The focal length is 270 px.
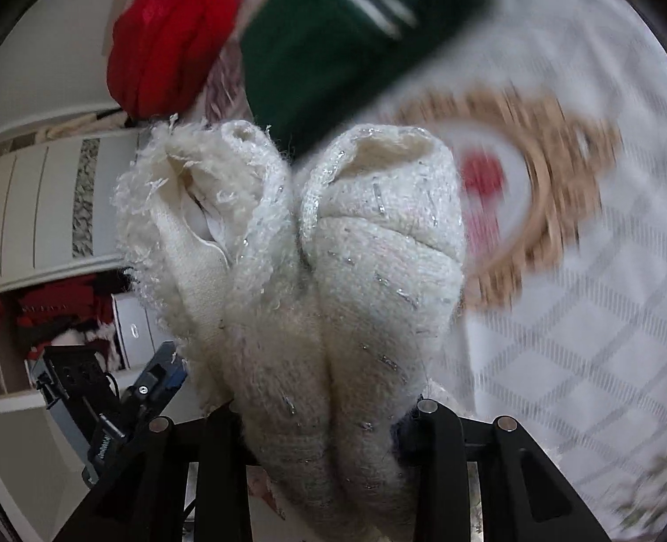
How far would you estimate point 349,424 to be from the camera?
2.73 inches

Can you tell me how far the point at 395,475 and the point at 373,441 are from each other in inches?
0.61

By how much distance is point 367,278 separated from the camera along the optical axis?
0.073 metres

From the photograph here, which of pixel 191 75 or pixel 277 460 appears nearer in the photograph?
pixel 277 460

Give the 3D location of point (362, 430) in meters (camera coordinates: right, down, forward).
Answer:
(0.009, 0.046, 0.069)

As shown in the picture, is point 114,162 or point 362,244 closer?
point 362,244

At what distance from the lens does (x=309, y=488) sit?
0.068 m

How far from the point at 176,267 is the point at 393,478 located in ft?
0.316

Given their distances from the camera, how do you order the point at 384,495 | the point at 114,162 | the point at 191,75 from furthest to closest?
the point at 114,162 > the point at 191,75 > the point at 384,495

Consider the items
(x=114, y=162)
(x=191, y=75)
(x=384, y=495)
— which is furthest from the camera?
(x=114, y=162)

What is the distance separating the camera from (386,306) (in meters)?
0.072

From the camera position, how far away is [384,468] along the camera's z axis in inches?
2.64

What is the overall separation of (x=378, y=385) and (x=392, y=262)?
0.035m

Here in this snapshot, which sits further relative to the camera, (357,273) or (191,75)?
(191,75)

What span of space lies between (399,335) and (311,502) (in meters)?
0.066

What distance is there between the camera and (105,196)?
128.8cm

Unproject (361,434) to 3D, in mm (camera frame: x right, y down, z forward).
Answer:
(8, 47, 69)

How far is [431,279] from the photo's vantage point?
0.239 ft

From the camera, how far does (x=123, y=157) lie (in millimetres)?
1378

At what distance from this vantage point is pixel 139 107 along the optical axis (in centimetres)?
75.9

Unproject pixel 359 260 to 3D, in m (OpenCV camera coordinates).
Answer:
(0.007, -0.003, 0.073)

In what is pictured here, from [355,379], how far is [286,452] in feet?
0.105

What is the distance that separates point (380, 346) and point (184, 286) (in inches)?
2.43
